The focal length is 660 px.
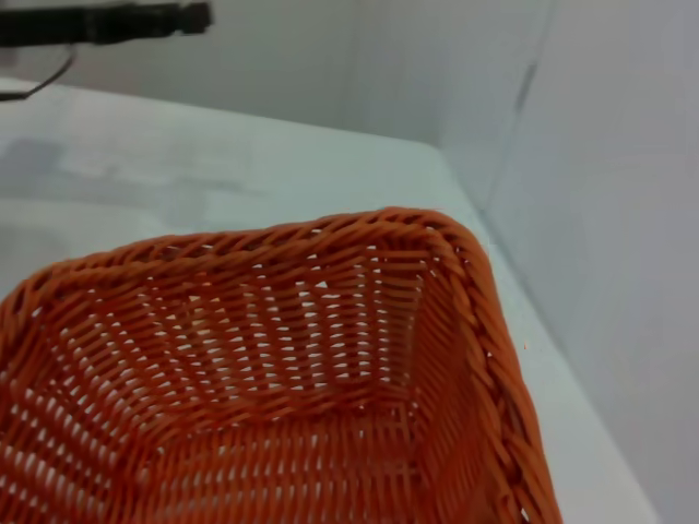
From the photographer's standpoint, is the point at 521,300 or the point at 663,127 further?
the point at 521,300

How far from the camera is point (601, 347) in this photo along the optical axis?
0.46m

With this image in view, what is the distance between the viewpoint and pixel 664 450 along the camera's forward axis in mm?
390

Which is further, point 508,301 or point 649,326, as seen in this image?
point 508,301

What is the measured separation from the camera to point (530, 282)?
1.878ft

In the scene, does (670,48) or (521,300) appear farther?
(521,300)

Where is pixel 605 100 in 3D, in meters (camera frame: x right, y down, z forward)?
(0.180, -0.118, 0.482)

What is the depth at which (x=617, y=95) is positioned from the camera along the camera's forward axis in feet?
1.54

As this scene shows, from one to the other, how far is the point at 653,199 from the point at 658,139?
0.04m

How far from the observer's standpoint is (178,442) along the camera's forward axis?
382 mm

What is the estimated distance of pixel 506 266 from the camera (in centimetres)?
62.0

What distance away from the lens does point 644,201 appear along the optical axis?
42.7 centimetres

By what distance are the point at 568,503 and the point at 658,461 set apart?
0.06m

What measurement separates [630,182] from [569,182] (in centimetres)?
8.1

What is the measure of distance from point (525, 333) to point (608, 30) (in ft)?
0.78

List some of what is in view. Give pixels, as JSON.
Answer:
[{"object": "basket", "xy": [272, 360]}]

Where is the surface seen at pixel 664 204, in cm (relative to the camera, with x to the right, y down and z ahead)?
(18.8, -3.6, 40.8)

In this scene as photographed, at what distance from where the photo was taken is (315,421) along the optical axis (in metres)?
0.40
